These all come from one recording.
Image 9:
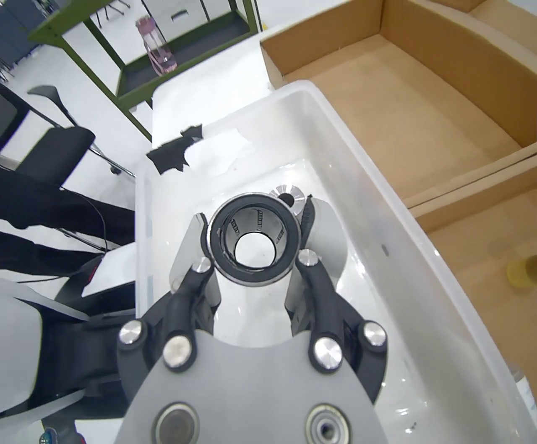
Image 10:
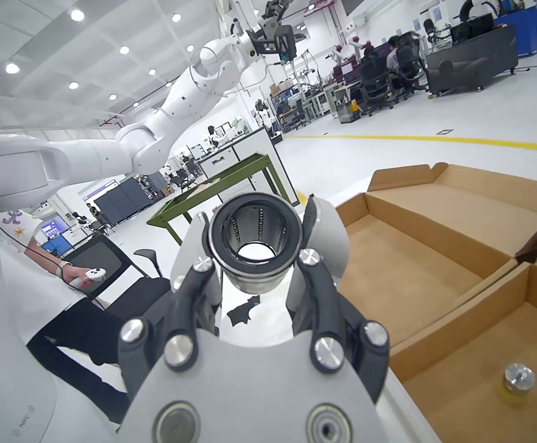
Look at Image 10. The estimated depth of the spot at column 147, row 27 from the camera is 387.7 centimeters.
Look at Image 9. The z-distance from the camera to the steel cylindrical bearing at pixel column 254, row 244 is 24.1 centimeters.
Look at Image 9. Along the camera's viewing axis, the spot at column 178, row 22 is 130.4 centimeters out.
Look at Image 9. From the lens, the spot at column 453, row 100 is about 22.7 centimeters away.
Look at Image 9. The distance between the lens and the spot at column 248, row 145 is 22.5 centimeters.
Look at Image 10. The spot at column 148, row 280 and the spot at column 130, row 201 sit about 542.2 centimeters from each other.
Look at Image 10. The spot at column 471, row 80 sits 219.6 centimeters from the camera.
